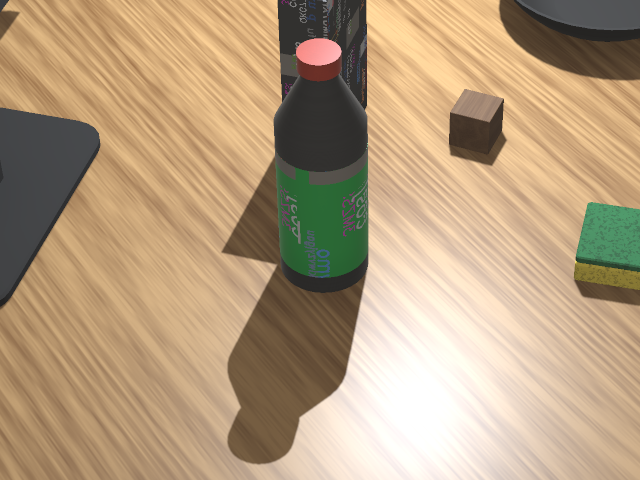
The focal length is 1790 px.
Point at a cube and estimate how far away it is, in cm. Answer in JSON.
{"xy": [476, 121], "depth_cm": 137.7}
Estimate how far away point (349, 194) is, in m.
1.229
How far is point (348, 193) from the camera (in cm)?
122.8
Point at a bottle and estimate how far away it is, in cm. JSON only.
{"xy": [322, 174], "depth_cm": 120.9}
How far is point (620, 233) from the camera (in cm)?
128.8
